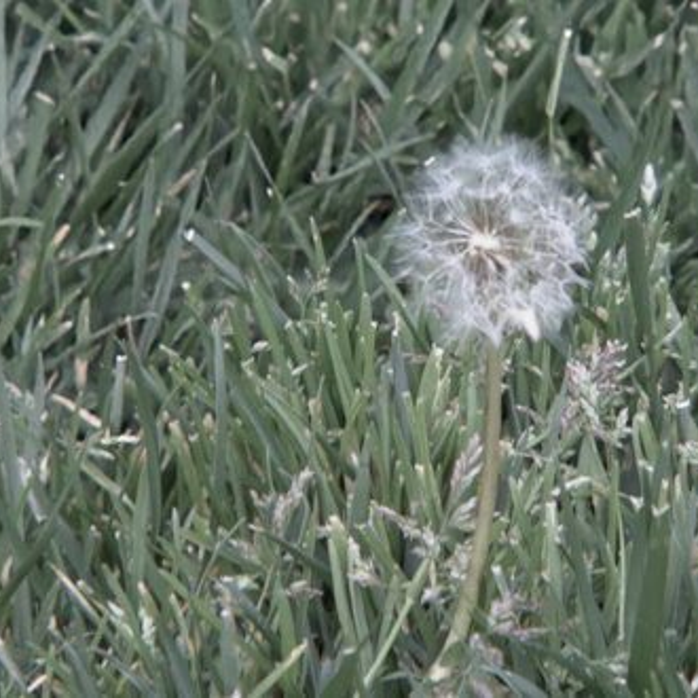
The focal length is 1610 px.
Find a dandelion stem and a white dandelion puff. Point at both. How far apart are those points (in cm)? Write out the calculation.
Dandelion stem: at (483, 506), depth ~ 30.2 cm
White dandelion puff: at (493, 242), depth ~ 29.5 cm
Offset across the image ~ 4.9 cm
Depth offset = 30.2 - 29.5 = 0.7 cm
Total distance = sqrt(offset across the image**2 + depth offset**2) = sqrt(4.9**2 + 0.7**2) = 4.9 cm
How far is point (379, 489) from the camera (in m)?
0.363
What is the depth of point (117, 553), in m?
0.359
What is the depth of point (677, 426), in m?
0.378
